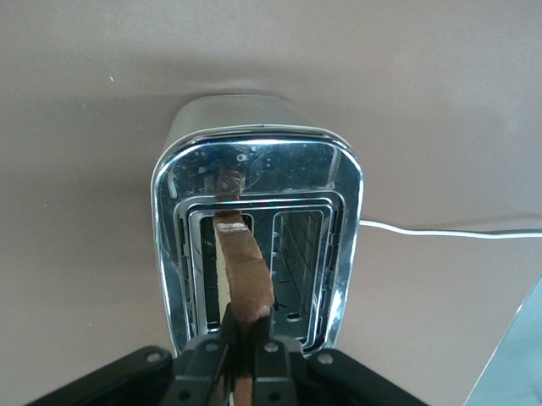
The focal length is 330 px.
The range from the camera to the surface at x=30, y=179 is 364 millimeters.
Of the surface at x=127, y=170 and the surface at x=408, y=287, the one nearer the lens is the surface at x=127, y=170.
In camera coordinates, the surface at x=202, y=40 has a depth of 339 millimeters.
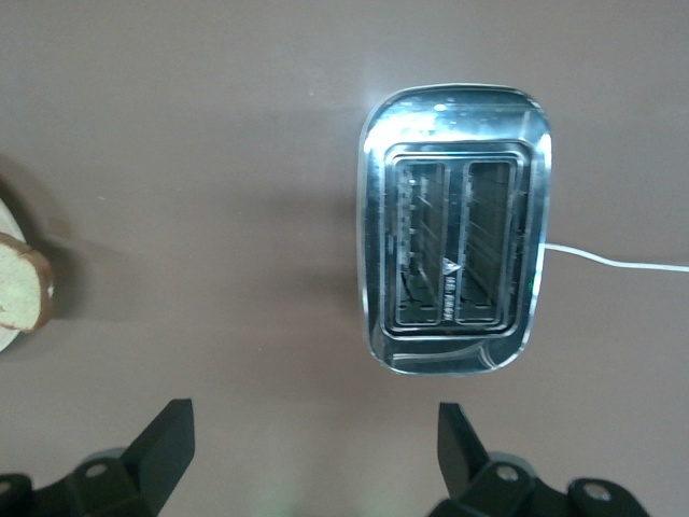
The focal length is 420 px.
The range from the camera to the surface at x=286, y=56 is 476 millimeters.
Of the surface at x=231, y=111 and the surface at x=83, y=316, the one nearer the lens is the surface at x=231, y=111.
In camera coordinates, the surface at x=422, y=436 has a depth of 615 millimeters.
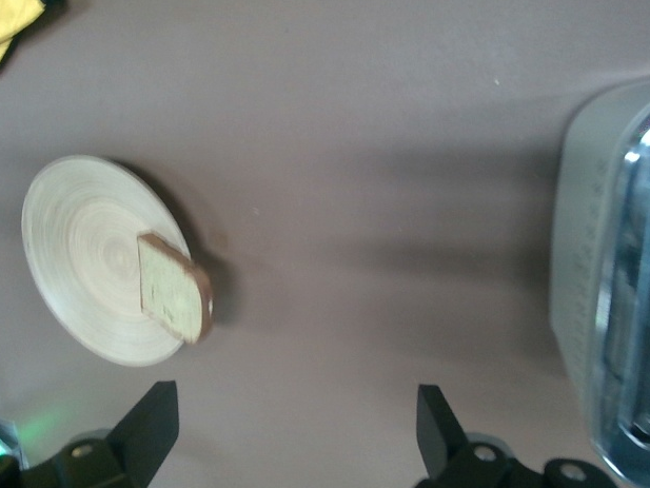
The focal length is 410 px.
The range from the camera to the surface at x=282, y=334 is 543 millimeters.
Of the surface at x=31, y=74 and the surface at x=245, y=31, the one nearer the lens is the surface at x=245, y=31.
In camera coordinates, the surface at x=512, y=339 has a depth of 435 millimeters.
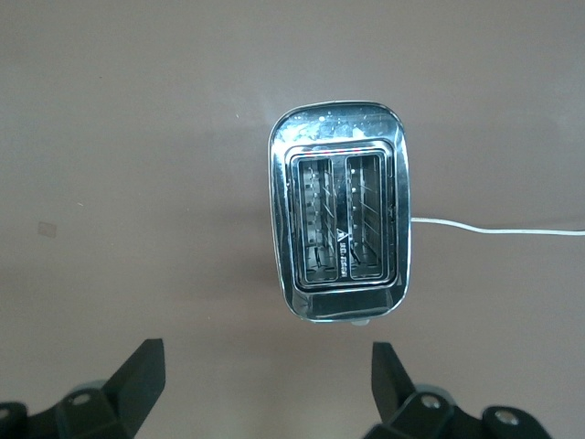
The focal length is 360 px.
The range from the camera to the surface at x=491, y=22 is 527 millimeters.
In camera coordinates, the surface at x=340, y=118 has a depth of 373 millimeters.
